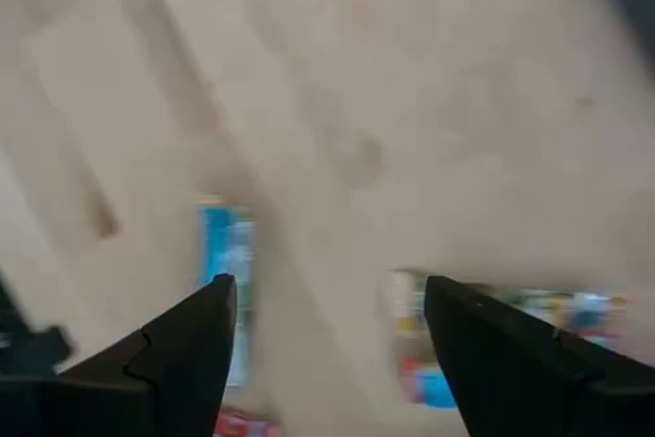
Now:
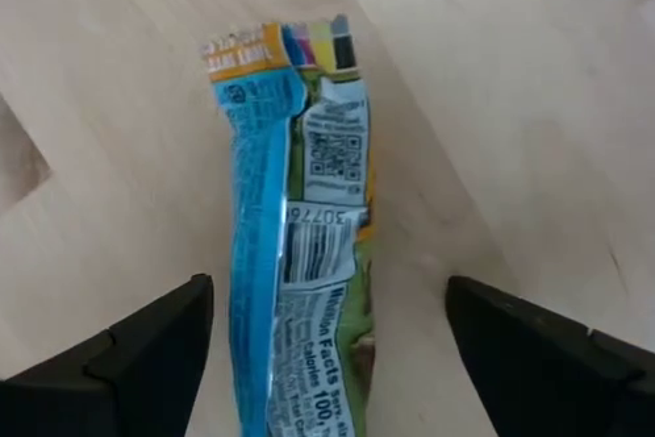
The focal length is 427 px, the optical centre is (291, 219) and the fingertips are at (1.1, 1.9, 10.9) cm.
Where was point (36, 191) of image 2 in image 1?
[114, 237]
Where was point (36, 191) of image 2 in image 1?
[114, 237]
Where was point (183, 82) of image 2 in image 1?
[185, 204]
